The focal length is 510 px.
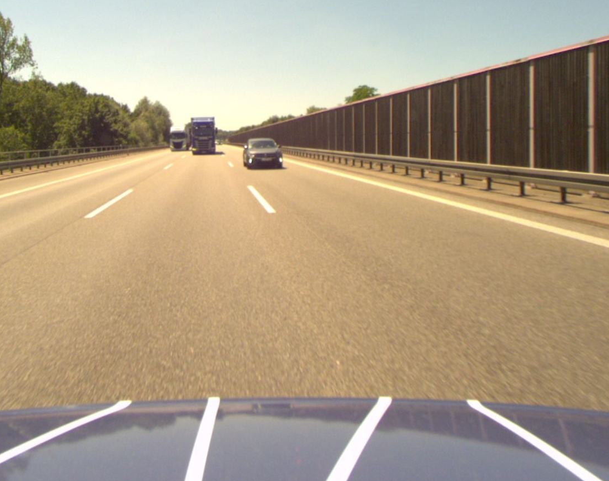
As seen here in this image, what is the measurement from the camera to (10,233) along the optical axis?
8.88 meters

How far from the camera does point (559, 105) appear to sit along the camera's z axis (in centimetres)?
1254

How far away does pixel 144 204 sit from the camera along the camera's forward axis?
12.6 meters

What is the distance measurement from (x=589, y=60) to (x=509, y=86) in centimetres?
285

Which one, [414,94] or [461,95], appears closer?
[461,95]

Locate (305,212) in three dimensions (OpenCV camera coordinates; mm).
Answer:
(-87, -648, 11466)

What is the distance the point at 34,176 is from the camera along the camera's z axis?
23.2 meters

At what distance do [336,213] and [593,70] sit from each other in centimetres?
617

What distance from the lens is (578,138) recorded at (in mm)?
12133

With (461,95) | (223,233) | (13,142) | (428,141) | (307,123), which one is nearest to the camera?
(223,233)

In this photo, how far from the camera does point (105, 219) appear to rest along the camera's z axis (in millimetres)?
10392

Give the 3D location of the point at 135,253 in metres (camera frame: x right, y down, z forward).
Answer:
(-2.54, 0.21, 7.32)

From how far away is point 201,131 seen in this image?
52.1 metres

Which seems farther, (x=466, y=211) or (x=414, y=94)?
(x=414, y=94)

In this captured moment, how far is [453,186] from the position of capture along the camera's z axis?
15.9 meters

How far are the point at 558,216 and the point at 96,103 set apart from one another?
245ft

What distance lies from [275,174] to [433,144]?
678 centimetres

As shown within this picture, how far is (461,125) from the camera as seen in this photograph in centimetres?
1703

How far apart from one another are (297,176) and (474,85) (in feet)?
25.3

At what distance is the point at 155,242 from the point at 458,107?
40.7 ft

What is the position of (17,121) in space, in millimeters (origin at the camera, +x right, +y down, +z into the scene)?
(-44268, -17569, 69552)

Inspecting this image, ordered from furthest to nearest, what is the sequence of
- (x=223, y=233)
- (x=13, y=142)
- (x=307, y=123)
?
(x=13, y=142)
(x=307, y=123)
(x=223, y=233)

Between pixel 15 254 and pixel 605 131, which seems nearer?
pixel 15 254
